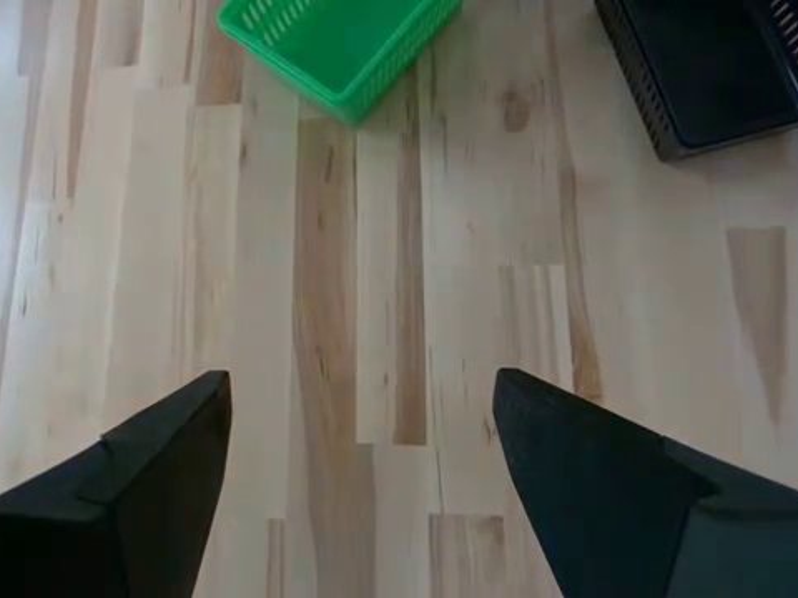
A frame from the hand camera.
Is the black basket at 733,63 leftwards compared to the claw? Answer yes or no.
no
Looking at the wrist camera feed, what's the up/down separation between the green basket at 341,47 and the gripper's pointing line?
up: 99 mm
Homework: in the wrist camera image, how far above or below the gripper axis is the black basket at 733,63?
up: 84 mm
Is the green basket at 341,47 beyond where the jaws end up after a 200 mm advance along their pointing direction? Answer yes or no.
yes
Tool tip moves 400 mm along its heading. Still short of the black basket at 733,63 afterwards? Answer yes or no.
no
